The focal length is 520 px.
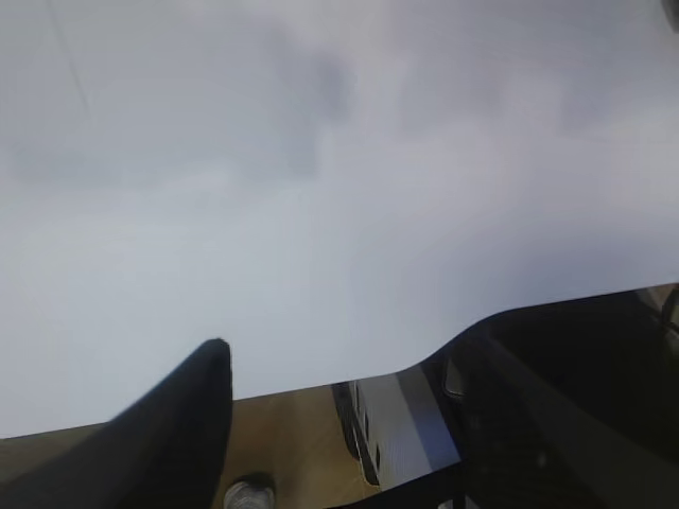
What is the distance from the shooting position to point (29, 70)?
194mm

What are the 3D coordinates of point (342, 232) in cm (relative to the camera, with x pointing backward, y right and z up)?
(-22.5, 0.1, 0.2)

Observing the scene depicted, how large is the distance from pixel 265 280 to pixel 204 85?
0.085 m

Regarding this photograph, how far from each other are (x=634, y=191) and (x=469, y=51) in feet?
0.316

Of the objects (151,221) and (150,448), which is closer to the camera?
(150,448)

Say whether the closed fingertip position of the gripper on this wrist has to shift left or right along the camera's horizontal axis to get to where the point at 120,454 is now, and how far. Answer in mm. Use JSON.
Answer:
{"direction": "left", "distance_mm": 33}

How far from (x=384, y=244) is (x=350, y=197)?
26 millimetres

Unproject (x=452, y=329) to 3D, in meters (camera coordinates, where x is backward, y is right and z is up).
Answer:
(-0.245, 0.053, -0.043)

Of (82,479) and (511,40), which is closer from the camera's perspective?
(82,479)

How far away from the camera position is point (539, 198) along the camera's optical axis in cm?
22.5

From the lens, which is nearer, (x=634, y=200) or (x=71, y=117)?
(x=71, y=117)

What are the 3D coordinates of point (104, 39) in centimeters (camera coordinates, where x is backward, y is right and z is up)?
(-19.2, -8.6, 7.2)

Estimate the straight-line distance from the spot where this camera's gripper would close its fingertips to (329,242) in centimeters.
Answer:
11.0

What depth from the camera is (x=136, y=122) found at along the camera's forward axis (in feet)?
0.667

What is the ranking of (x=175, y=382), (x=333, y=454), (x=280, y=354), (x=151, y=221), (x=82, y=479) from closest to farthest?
(x=82, y=479) → (x=175, y=382) → (x=151, y=221) → (x=280, y=354) → (x=333, y=454)

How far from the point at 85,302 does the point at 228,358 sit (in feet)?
0.466

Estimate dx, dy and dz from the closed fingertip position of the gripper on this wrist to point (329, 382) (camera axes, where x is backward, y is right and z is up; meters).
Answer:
(-0.130, -0.007, -0.038)

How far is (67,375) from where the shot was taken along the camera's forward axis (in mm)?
241

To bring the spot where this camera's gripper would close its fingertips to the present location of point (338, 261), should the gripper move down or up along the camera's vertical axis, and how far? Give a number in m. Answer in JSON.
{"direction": "up", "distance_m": 0.021}

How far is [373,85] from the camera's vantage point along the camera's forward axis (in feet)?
0.669

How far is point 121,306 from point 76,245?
3.2 cm

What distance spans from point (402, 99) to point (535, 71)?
0.174ft

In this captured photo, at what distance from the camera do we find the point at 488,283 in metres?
0.238

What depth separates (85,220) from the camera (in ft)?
0.708

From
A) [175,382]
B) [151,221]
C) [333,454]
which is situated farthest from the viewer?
[333,454]

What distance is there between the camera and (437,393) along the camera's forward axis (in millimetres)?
571

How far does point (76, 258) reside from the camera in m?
0.221
